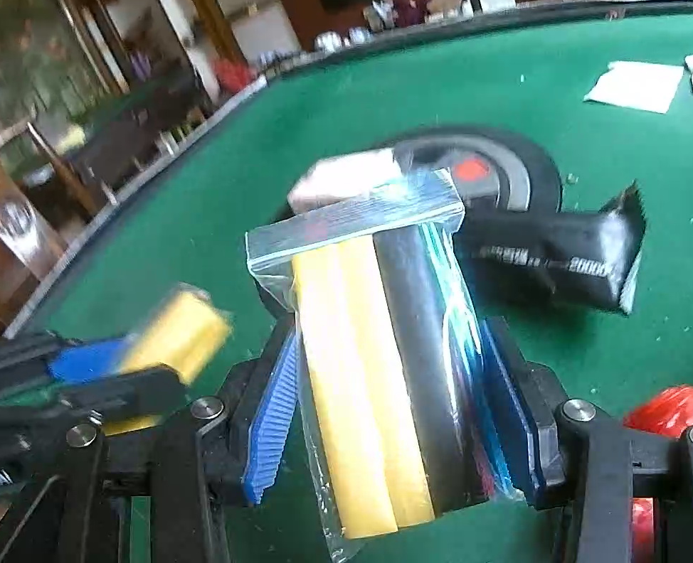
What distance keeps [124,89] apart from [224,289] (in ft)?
12.30

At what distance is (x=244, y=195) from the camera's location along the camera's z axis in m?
0.42

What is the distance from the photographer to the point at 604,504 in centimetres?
5.2

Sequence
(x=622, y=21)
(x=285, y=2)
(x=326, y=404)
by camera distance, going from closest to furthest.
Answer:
(x=326, y=404) < (x=622, y=21) < (x=285, y=2)

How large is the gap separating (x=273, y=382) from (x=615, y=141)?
0.28 metres

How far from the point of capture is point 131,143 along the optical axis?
1.76 meters

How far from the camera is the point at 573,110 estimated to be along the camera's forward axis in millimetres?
296

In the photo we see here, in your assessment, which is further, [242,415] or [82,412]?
[82,412]

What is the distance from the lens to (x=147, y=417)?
0.14 meters

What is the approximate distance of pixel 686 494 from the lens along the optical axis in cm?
5.3

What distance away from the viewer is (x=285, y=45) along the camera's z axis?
2679mm

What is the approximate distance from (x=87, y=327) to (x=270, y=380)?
0.36m

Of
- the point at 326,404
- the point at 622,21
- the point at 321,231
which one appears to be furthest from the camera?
the point at 622,21

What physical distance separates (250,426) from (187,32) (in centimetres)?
354.0

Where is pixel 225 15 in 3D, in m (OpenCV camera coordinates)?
(-0.917, -1.859, 2.654)

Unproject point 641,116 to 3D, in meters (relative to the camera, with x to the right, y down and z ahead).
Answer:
(0.218, -0.117, 0.255)

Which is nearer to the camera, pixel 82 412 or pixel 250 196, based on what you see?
pixel 82 412

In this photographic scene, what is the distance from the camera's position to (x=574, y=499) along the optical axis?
0.184 feet

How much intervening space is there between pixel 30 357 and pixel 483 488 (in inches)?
7.30

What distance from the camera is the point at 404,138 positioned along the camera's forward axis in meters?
0.37

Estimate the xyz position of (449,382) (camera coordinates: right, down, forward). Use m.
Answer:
(0.024, 0.025, 0.102)

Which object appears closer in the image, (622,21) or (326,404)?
(326,404)

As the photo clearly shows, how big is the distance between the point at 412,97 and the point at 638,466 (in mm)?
436
